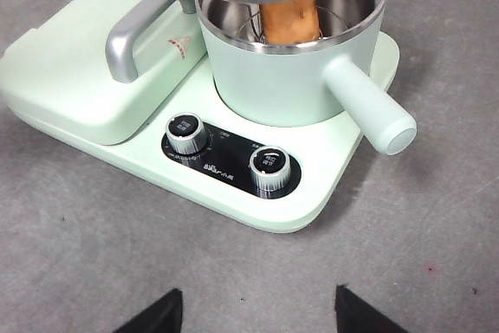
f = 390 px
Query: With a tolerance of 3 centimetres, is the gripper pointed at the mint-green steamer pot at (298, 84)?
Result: no
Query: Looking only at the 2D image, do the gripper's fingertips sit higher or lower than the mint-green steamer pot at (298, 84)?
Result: lower
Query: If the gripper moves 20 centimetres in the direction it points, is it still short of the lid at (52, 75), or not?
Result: yes
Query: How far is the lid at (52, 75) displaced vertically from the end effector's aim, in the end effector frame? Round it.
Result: up: 5 centimetres
